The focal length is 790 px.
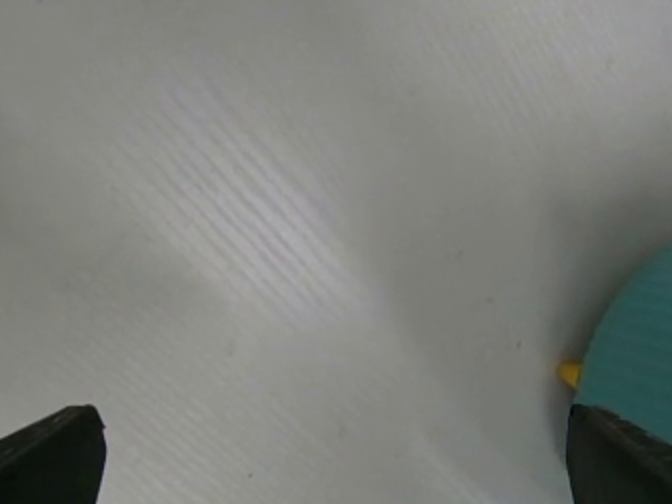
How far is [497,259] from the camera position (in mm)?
272

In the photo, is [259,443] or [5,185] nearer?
[5,185]

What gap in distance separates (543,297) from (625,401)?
50 millimetres

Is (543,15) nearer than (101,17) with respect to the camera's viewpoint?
No

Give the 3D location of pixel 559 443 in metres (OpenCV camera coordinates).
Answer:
(0.087, 0.074, 0.295)

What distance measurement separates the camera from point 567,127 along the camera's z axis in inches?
10.92

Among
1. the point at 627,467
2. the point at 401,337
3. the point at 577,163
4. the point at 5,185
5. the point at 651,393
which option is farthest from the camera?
the point at 577,163

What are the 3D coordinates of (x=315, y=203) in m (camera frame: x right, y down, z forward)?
(-0.006, -0.014, 0.242)

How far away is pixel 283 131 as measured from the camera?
23.5cm

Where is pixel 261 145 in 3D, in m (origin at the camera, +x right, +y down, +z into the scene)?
(-0.022, -0.030, 0.233)

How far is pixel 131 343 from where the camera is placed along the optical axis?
224 mm

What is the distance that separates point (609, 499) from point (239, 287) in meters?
0.14

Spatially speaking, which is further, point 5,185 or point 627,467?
point 5,185

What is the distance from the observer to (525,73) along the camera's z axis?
26.7 centimetres

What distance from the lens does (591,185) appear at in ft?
0.94

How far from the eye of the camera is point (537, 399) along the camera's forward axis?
28.8 centimetres

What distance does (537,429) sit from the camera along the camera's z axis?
290mm

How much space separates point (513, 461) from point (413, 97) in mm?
138

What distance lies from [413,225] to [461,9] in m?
0.07

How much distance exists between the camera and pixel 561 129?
0.28 meters

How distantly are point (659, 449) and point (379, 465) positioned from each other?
0.16 metres

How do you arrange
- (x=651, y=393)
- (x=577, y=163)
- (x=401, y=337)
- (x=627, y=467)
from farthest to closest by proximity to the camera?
(x=577, y=163), (x=401, y=337), (x=651, y=393), (x=627, y=467)

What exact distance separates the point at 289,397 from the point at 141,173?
0.268 feet
